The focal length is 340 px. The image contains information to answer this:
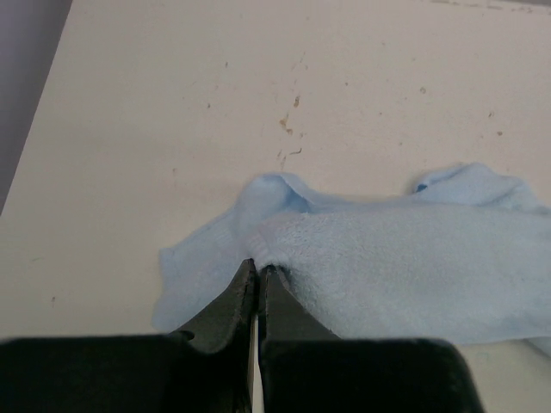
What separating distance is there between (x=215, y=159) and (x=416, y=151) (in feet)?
0.78

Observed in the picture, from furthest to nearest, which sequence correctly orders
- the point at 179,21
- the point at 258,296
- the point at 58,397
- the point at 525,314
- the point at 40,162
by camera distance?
the point at 179,21 > the point at 40,162 > the point at 525,314 > the point at 258,296 > the point at 58,397

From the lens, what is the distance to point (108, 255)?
358 mm

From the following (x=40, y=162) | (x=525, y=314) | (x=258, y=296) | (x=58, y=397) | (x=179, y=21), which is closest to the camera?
(x=58, y=397)

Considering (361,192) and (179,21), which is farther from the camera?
(179,21)

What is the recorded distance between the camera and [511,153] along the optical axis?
0.41 metres

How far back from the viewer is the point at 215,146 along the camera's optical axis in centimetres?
39.3

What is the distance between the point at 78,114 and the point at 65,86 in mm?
43

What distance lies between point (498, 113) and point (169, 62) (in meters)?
0.42

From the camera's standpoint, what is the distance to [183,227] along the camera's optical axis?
368mm

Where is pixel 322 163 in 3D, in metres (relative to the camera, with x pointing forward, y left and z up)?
(0.394, -0.048, 0.054)

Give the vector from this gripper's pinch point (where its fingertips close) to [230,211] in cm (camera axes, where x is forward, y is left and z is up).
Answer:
(22.5, 4.8, 2.2)

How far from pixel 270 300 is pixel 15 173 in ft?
1.36

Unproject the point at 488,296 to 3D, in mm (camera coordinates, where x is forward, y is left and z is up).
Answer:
(316, -197, -83)

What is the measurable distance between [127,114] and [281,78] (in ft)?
0.63

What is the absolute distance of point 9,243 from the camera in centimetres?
35.7

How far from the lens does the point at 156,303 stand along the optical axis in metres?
0.35

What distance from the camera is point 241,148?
394mm

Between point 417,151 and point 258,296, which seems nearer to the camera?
point 258,296

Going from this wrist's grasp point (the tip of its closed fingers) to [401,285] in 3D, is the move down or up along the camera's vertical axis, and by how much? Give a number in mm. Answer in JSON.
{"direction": "down", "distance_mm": 43}

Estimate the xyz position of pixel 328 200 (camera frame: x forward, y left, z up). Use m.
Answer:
(0.377, -0.053, 0.009)

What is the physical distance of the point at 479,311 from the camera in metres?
0.32

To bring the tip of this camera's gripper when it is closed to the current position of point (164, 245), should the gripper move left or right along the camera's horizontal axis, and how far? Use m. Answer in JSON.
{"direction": "left", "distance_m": 0.119}

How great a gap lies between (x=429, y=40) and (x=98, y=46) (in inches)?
16.90

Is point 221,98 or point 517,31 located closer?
point 221,98

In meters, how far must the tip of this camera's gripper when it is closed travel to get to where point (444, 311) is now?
0.24

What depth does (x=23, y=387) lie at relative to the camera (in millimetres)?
30
